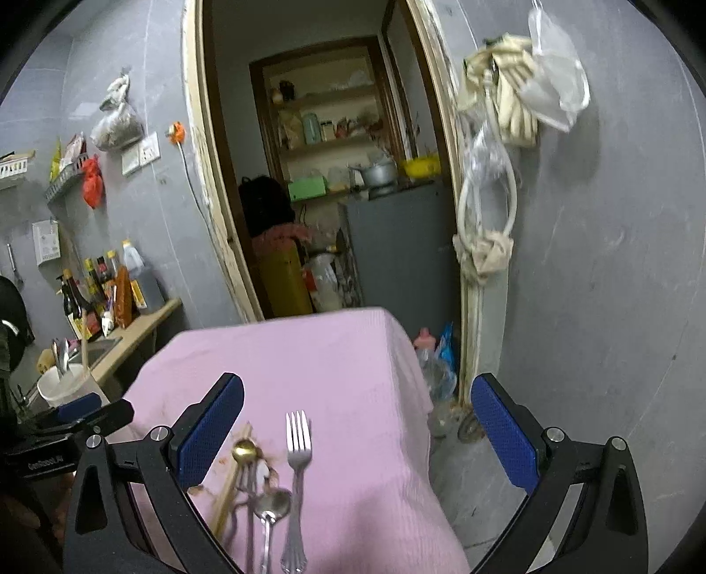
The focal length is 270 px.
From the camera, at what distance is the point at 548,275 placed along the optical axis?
0.534m

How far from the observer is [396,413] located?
0.267 meters

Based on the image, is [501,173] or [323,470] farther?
[501,173]

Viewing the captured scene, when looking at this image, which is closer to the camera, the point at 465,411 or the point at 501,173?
the point at 501,173

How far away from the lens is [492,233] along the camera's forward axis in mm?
594

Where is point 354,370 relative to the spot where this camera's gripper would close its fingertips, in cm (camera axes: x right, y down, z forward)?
(-0.2, 5.6, 21.2)

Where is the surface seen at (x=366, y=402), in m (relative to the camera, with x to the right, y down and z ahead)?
(0.013, 0.116, 0.287)

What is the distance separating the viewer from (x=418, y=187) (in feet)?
3.352

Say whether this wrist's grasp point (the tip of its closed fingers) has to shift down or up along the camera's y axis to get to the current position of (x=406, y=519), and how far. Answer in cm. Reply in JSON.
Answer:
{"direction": "down", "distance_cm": 13.6}

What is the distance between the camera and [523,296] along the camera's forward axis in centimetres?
67.0

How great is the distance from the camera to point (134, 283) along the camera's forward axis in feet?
2.068

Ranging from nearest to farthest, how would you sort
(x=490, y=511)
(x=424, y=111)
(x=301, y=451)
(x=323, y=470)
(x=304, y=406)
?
1. (x=323, y=470)
2. (x=301, y=451)
3. (x=304, y=406)
4. (x=490, y=511)
5. (x=424, y=111)

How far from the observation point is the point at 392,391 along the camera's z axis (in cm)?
29.8

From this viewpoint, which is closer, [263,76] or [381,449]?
[381,449]

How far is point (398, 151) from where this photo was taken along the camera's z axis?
5.419ft

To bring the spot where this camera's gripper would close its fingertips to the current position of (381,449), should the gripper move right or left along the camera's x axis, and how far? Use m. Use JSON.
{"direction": "right", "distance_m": 0.024}

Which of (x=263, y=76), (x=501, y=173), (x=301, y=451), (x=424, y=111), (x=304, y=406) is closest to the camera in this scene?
(x=301, y=451)

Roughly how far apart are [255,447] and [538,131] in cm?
74.6

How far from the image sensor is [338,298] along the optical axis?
1747mm

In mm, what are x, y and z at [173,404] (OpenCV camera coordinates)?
(-265, 154, 308)

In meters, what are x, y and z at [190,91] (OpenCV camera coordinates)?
(-0.481, -0.603, 0.506)

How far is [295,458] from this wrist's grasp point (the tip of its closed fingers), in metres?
0.166

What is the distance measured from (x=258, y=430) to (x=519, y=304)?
753 mm

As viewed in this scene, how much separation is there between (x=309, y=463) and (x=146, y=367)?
40.7cm

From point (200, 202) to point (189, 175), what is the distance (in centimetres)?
9.2

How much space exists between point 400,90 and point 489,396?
1894mm

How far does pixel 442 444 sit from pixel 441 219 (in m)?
0.920
